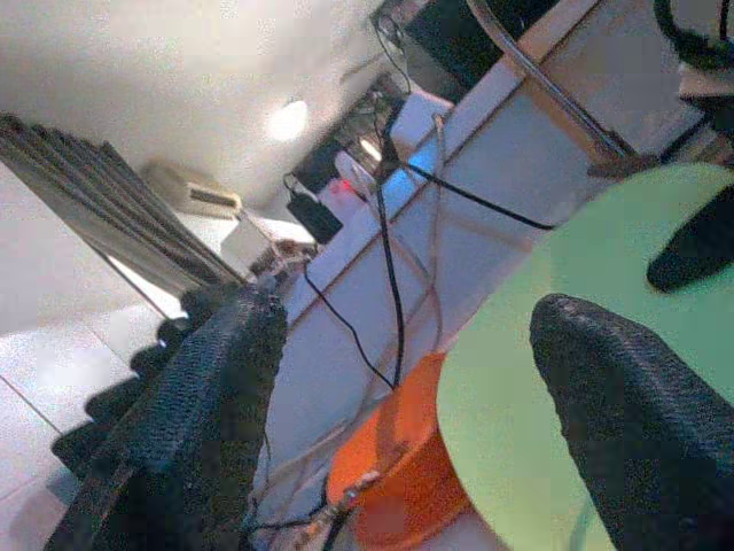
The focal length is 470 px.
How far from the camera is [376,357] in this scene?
597mm

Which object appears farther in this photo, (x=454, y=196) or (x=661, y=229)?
(x=454, y=196)

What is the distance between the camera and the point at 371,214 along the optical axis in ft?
1.93

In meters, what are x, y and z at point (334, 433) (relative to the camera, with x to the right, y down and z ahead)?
(-0.049, 0.207, 0.612)

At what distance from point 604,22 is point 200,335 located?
2.137 feet

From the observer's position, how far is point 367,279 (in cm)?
58.5

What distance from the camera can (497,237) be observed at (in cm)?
58.1

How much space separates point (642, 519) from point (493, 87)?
578 millimetres

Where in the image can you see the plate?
[500,385]

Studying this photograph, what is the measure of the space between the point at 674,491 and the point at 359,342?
0.54 metres

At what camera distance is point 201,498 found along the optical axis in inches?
2.43

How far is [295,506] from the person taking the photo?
62.0cm

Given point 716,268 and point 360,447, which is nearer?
point 716,268

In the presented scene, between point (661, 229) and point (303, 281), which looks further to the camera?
point (303, 281)

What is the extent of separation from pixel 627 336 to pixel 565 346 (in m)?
0.01

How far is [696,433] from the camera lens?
59 mm

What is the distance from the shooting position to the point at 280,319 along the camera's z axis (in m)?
0.10

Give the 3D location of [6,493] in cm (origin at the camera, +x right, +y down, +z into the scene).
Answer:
(-53.5, 31.6, 67.6)
